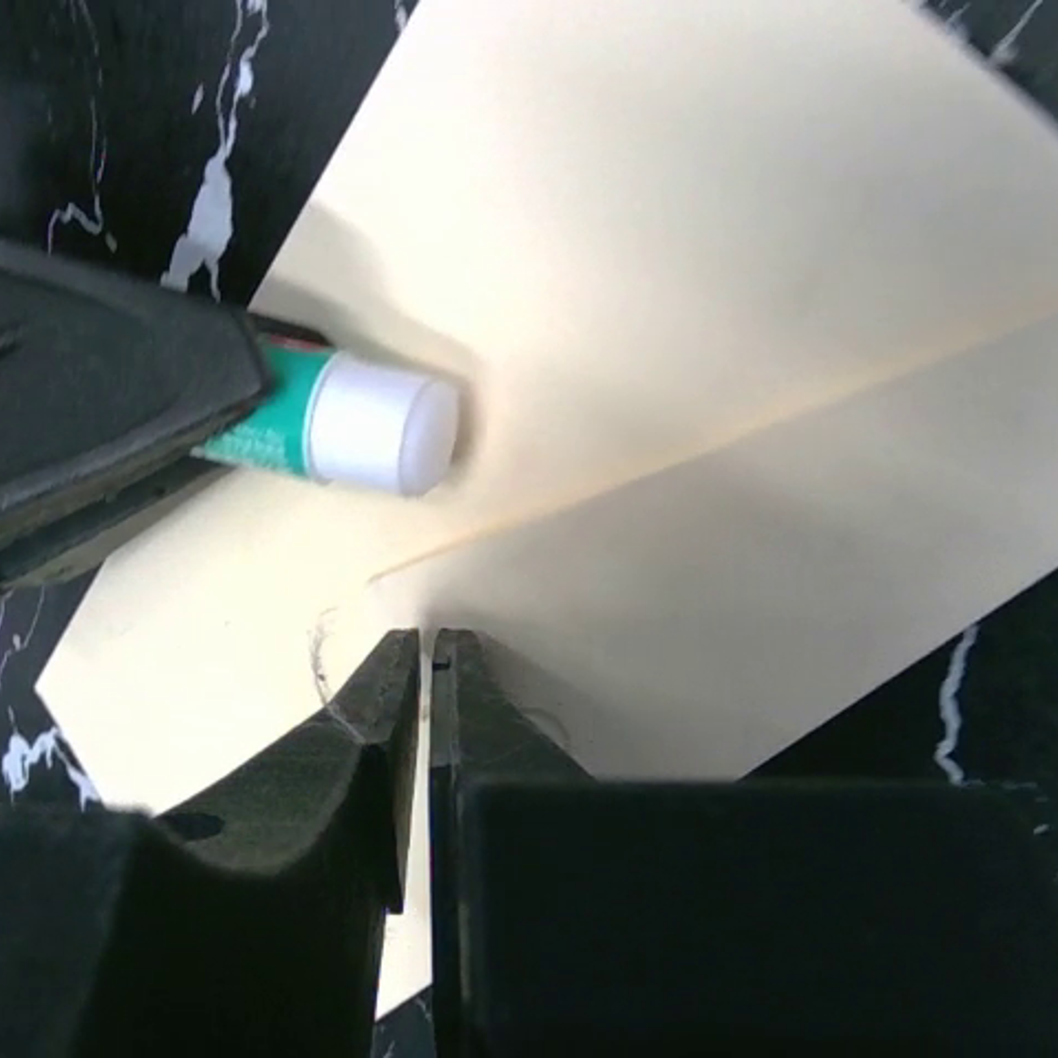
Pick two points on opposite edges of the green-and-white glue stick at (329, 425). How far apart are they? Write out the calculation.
Physical span ≈ 1.8 cm
Endpoints: (318, 481), (344, 354)
Span in the image = √((344 - 318)² + (481 - 354)²) = 130 px
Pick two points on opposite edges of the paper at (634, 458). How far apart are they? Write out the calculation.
Physical span ≈ 11.0 cm
Endpoints: (380, 78), (811, 723)
Span in the image = √((811 - 380)² + (723 - 78)²) = 776 px
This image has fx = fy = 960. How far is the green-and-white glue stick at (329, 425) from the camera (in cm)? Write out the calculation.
Depth = focal length · physical span / span in the image = 960 · 1.8 / 130 = 13.3 cm
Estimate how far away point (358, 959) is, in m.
0.091
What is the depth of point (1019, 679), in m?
0.109
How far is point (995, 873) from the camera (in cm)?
3.2
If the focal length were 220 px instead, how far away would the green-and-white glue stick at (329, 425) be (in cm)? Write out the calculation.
Depth = focal length · physical span / span in the image = 220 · 1.8 / 130 = 3.0 cm
